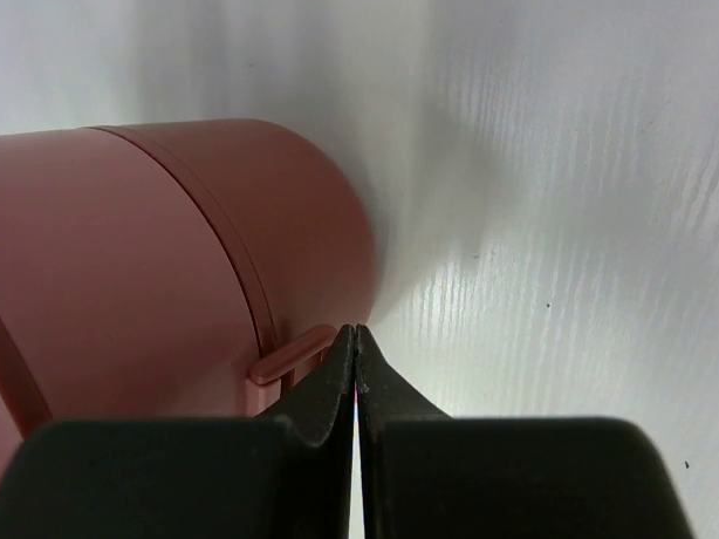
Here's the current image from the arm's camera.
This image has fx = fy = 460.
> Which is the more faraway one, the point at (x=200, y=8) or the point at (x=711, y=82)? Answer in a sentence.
The point at (x=200, y=8) is more distant.
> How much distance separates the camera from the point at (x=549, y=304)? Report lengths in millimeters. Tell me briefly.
Around 196 mm.
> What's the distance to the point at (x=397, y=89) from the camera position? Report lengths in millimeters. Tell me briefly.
Depth: 200 mm.
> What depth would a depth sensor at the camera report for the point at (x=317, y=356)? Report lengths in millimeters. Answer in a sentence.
It's about 157 mm away.
